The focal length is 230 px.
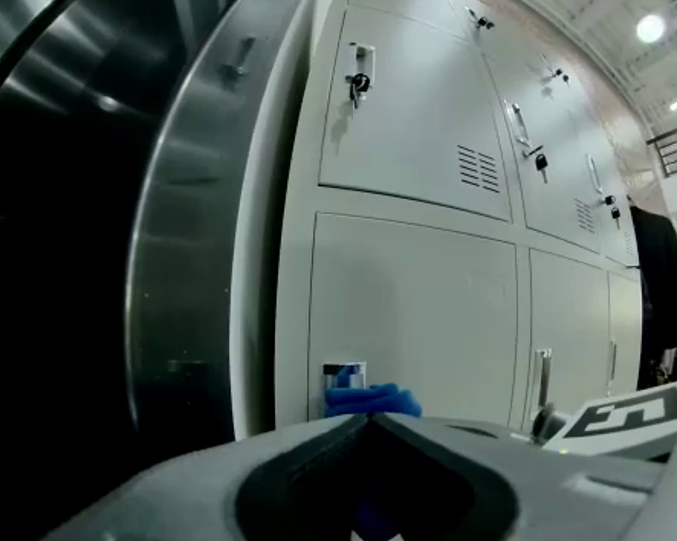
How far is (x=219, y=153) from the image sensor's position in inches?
4.57

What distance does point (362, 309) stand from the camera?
22.2cm

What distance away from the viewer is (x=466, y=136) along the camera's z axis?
28.4cm

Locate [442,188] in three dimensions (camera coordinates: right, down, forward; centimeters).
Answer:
(12.2, -10.2, 25.9)

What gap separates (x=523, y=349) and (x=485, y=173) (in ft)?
0.814

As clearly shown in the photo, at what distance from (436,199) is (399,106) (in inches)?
5.63

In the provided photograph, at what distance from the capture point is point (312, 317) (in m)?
0.215

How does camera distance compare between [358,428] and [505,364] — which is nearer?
[358,428]

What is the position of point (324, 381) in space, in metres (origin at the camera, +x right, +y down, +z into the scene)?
(-0.015, 0.105, 0.205)

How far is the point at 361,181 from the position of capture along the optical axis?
0.247m

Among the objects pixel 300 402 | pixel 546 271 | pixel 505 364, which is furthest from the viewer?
pixel 546 271

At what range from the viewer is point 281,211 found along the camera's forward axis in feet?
0.778

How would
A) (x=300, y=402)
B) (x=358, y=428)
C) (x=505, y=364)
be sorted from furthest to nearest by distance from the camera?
(x=505, y=364)
(x=300, y=402)
(x=358, y=428)

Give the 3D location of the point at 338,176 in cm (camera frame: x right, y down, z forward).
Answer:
(-0.1, -10.1, 24.4)

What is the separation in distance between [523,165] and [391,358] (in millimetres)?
367

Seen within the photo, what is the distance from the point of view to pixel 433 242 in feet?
0.801

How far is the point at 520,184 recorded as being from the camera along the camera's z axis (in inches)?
11.21

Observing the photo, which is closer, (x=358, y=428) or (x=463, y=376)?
(x=358, y=428)

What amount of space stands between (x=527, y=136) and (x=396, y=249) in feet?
1.192

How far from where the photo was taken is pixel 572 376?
0.239 m

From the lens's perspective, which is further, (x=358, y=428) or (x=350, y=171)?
(x=350, y=171)

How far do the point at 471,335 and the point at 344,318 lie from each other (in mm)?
149

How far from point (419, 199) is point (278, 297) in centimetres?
18.5
